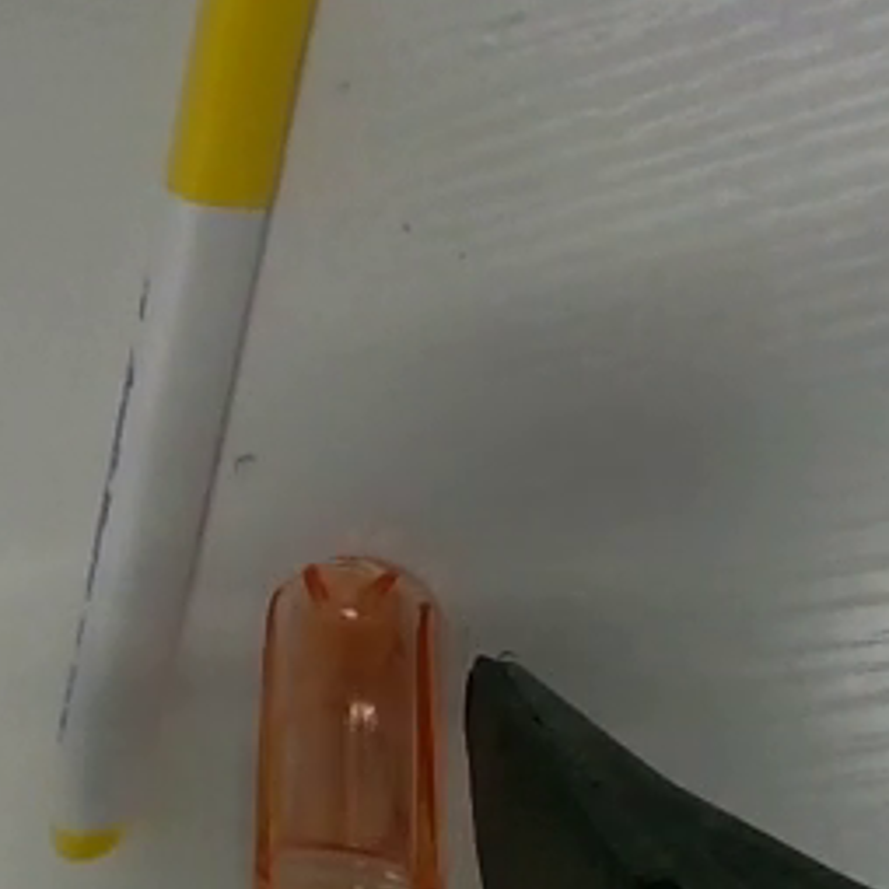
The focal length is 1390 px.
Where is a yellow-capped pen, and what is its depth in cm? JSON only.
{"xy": [176, 386], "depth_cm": 17.6}
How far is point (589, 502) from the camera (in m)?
0.168
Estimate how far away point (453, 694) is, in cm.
18.0
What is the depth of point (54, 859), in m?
0.205
